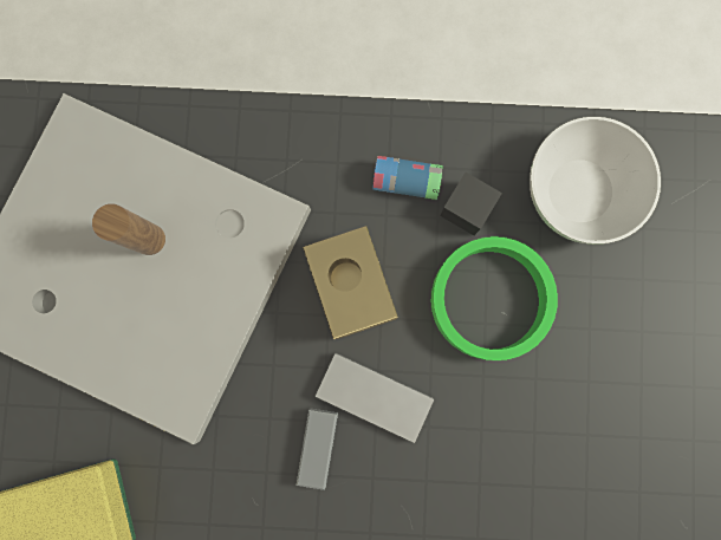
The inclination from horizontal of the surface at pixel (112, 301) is 0 deg.
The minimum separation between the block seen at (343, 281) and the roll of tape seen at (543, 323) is 2.9 centimeters.
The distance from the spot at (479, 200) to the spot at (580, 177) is 9.1 centimeters.
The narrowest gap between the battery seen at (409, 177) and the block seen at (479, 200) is 0.8 centimeters.
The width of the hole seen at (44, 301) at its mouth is 1.8 centimeters.
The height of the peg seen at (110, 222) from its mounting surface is 7.0 centimeters.
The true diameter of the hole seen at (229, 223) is 2.2 centimeters.
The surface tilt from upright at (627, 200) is 43 deg.
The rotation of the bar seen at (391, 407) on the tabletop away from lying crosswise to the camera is 25 deg.
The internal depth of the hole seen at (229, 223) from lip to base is 0.4 centimeters.
